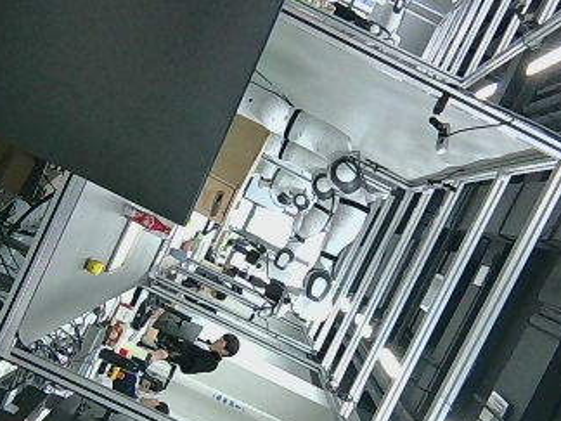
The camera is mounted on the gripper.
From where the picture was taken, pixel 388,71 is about 224 centimeters away.
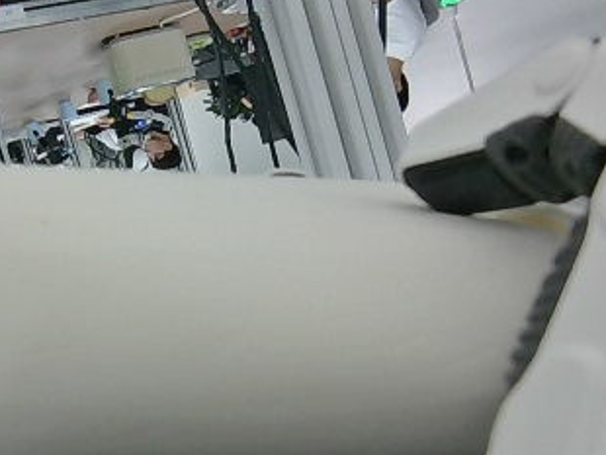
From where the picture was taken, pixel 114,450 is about 11 centimeters away.
